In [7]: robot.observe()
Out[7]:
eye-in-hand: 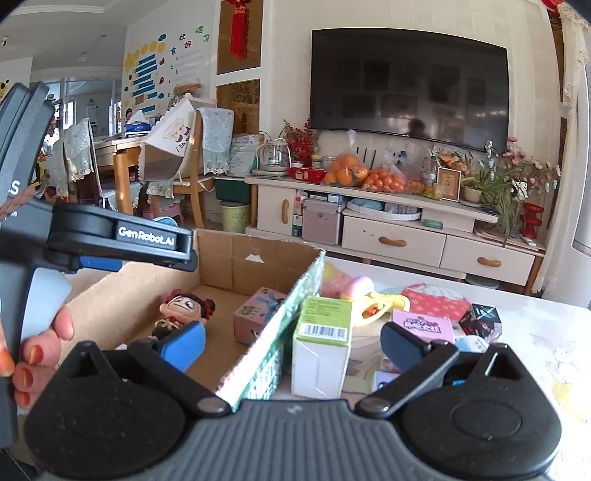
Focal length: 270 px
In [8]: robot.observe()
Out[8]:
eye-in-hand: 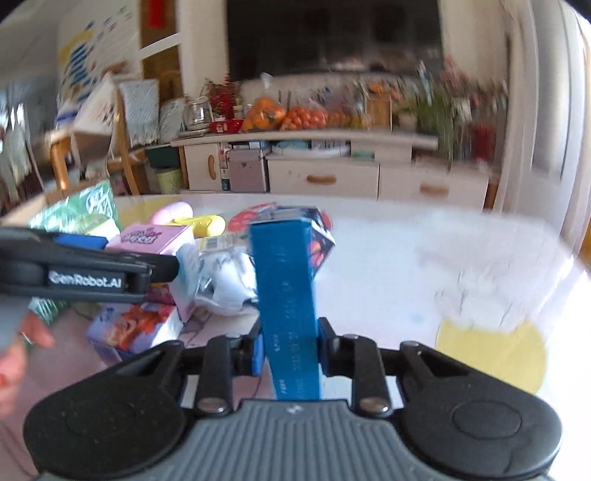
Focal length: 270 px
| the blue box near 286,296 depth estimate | 10.2 cm |
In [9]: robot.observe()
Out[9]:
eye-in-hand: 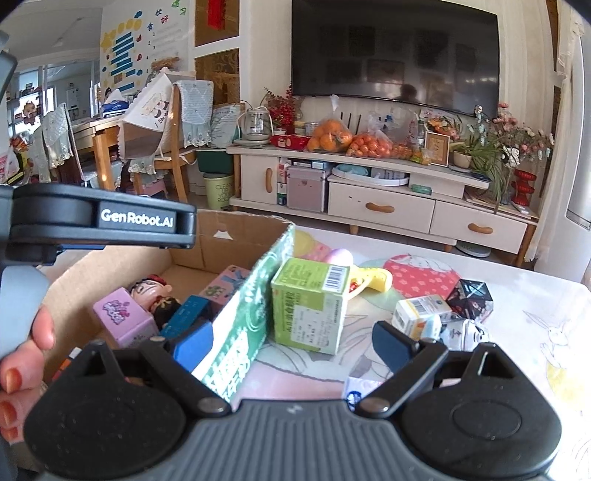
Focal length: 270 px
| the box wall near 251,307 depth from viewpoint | 22.8 cm |
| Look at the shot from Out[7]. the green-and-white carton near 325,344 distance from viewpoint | 22.3 cm |
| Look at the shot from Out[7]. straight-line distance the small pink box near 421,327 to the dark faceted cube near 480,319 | 11.2 cm |
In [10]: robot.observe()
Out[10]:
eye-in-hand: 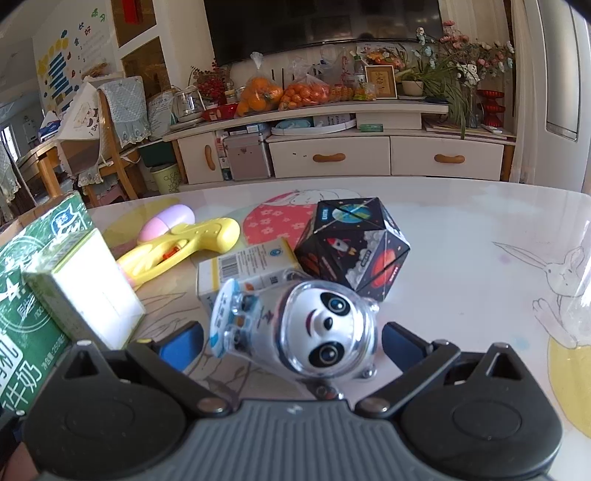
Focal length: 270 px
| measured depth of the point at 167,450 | 4.0 cm |
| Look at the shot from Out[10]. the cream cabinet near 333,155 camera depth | 112.2 cm |
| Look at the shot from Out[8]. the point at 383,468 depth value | 3.9 cm |
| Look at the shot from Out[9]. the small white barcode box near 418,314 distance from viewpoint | 26.8 cm |
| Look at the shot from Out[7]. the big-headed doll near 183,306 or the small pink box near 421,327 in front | the small pink box |
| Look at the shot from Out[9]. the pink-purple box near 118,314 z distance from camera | 21.2 cm |
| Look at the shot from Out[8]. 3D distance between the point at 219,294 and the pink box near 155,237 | 7.3 cm |
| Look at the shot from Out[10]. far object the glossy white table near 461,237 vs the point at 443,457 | the glossy white table near 461,237 |
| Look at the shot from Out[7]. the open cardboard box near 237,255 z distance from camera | 39.9 cm |
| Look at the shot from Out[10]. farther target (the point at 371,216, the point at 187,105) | the point at 187,105 |
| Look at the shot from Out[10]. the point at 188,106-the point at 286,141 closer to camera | the point at 286,141 |
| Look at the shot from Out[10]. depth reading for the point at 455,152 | 98.9 cm |
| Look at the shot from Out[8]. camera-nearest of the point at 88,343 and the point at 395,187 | the point at 88,343 |
